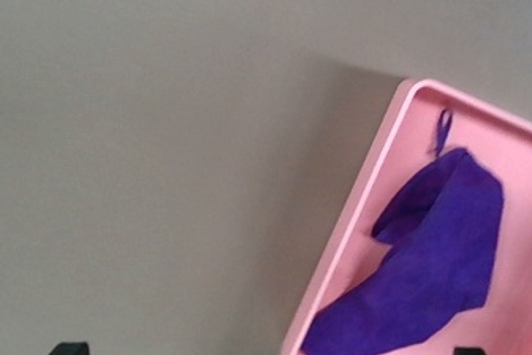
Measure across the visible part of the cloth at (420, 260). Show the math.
Real span: about 12.9 cm
Endpoints: (372, 230), (485, 301)
Span in the image = sqrt((485 - 372)^2 + (301 - 230)^2) = 133 px
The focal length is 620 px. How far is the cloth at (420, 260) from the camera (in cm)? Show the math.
Depth = focal length * real span / span in the image = 620 * 12.9 / 133 = 60.1 cm
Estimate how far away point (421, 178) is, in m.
0.58
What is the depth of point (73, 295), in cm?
60.2
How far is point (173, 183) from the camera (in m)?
0.58
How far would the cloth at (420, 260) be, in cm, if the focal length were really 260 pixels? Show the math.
Depth = focal length * real span / span in the image = 260 * 12.9 / 133 = 25.2 cm
